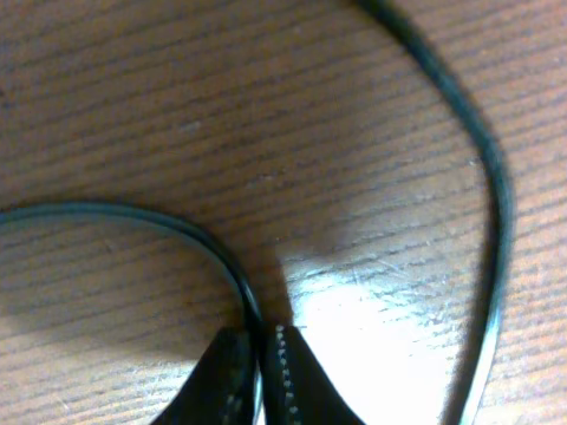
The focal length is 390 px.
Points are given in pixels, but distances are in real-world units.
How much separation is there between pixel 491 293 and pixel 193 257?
2.87 inches

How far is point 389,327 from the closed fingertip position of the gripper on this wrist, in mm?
34

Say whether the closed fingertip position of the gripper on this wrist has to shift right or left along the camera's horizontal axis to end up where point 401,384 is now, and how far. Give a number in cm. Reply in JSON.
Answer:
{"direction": "right", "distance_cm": 3.8}

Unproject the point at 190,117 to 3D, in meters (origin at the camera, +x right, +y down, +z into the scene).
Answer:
(-0.019, -0.020, 0.078)

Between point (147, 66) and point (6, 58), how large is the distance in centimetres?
2.7

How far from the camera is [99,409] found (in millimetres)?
95

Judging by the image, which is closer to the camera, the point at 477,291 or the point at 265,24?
the point at 265,24

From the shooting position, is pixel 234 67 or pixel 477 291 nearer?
pixel 234 67

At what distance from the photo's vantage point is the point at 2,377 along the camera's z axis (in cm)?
9.0

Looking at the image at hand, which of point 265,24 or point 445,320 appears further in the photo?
point 445,320

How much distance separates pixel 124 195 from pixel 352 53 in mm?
56

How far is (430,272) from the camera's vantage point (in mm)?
93

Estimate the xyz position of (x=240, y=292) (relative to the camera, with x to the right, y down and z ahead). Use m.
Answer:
(-0.010, 0.019, 0.090)

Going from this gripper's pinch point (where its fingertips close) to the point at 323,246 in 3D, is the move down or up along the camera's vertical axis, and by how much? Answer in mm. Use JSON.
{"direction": "up", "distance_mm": 26}

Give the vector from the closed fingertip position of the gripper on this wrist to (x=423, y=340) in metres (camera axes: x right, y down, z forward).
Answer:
(0.042, -0.002, 0.004)

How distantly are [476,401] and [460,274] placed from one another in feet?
0.13

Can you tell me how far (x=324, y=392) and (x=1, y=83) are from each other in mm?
84

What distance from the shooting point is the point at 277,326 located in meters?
0.09

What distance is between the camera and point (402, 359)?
10.0 cm

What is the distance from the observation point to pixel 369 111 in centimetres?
8.1

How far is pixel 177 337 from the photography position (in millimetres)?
92

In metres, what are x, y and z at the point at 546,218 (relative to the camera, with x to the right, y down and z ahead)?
(0.061, 0.001, 0.093)

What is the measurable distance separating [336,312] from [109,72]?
7.3 centimetres

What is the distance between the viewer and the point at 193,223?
0.276ft

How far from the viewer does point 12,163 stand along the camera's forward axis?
0.08 m
